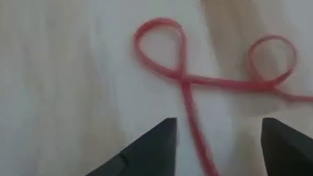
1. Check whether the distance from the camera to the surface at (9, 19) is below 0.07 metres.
No
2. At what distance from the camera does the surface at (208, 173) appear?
Roughly 0.109 metres
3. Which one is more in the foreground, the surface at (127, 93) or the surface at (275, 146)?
The surface at (275, 146)
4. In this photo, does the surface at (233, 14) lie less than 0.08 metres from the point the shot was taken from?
No
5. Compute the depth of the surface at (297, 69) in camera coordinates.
Roughly 0.126 metres
